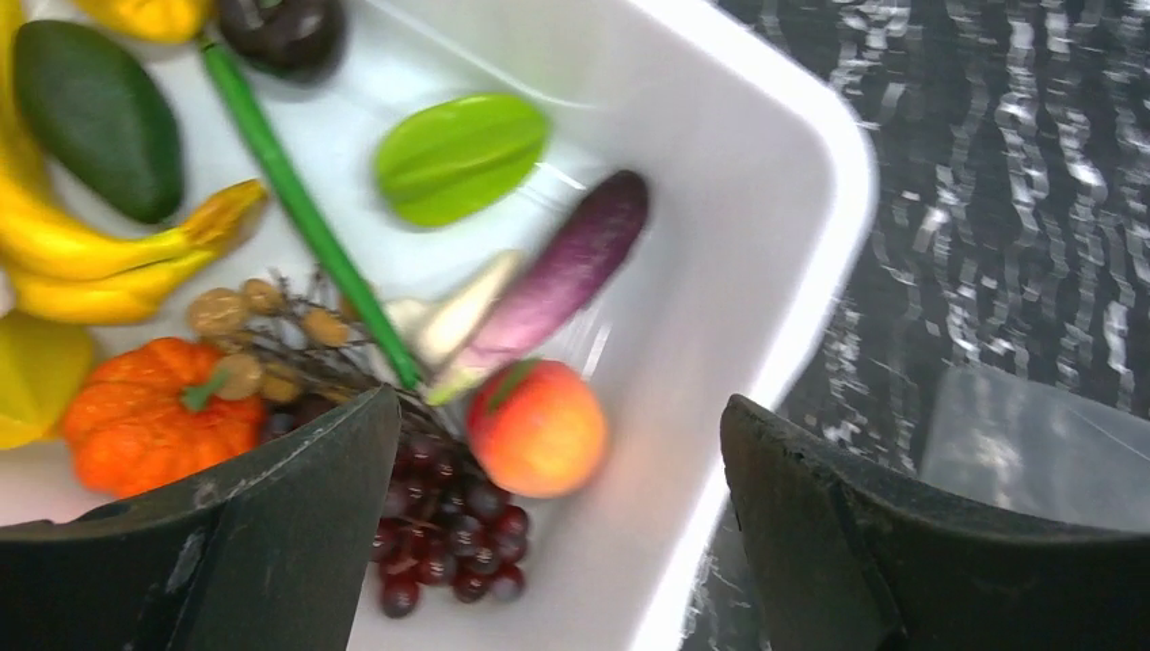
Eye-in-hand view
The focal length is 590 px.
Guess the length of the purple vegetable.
149 millimetres

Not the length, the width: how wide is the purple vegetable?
33 millimetres

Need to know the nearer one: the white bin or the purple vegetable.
the white bin

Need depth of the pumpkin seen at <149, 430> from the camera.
250 millimetres

